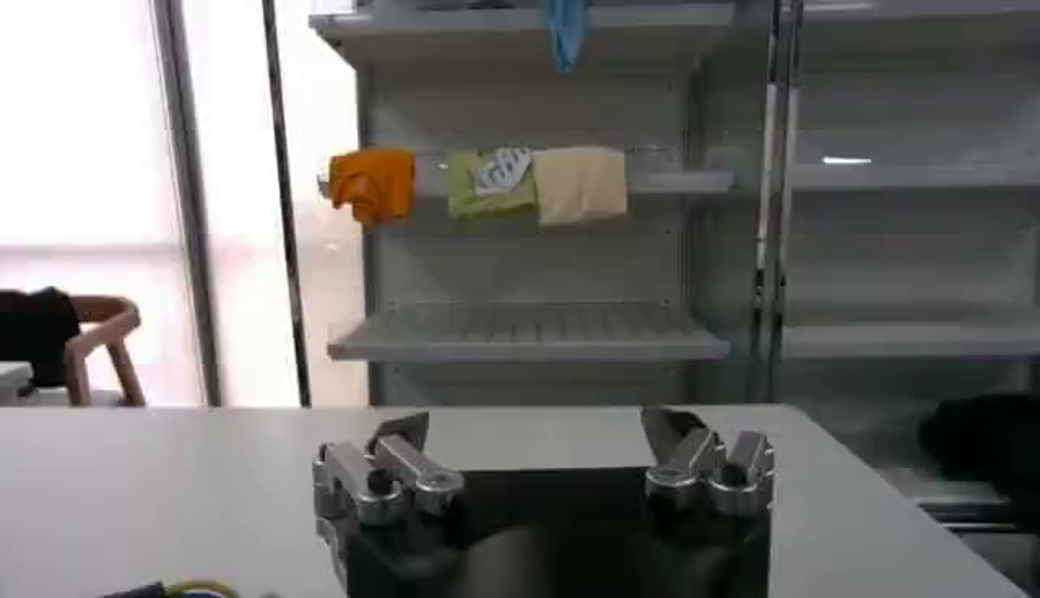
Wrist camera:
estimated width of the cloth located at column 579, row 173 ... 190 mm.
the cloth located at column 579, row 173 z-depth ... 1145 mm.
